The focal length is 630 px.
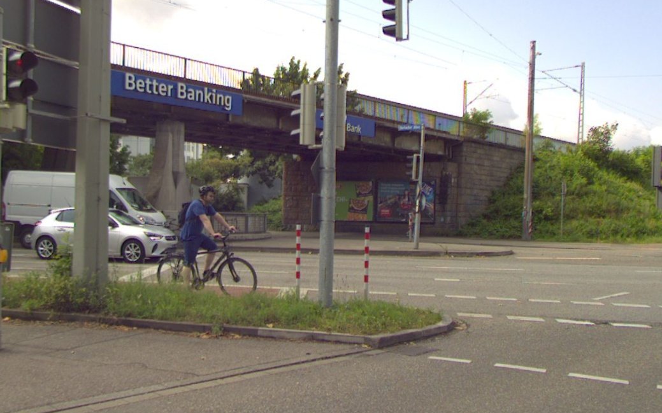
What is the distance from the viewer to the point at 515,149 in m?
47.5

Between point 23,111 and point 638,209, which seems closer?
point 23,111

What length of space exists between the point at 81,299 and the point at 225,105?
19697 mm

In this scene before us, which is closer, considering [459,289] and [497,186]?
[459,289]

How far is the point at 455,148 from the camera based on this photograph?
1677 inches

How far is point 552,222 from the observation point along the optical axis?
4227cm

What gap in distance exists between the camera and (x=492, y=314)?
9.68 meters

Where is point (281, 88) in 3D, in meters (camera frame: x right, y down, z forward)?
(-0.66, -1.51, 8.41)

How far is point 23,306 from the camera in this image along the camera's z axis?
25.4ft

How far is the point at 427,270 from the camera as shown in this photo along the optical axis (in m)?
16.4

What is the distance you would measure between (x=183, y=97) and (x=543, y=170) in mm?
29445

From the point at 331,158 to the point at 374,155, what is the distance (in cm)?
305

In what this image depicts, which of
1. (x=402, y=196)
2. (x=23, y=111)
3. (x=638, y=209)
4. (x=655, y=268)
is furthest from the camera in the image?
(x=638, y=209)

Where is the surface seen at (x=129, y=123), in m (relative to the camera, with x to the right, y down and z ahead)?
(-9.45, -3.72, 28.73)

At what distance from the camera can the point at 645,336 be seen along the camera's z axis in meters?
8.48

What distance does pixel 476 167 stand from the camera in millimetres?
43556

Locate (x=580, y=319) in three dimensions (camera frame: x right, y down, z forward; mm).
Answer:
(3547, 1575, 9559)

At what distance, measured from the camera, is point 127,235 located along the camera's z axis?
1578 cm

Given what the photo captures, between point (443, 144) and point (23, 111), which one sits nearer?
point (23, 111)

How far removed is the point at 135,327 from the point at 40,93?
3.45 m

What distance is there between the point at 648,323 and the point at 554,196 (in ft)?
118

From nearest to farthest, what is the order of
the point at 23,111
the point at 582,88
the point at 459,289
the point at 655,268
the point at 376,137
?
the point at 23,111 → the point at 459,289 → the point at 655,268 → the point at 376,137 → the point at 582,88

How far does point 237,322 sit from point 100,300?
198 cm
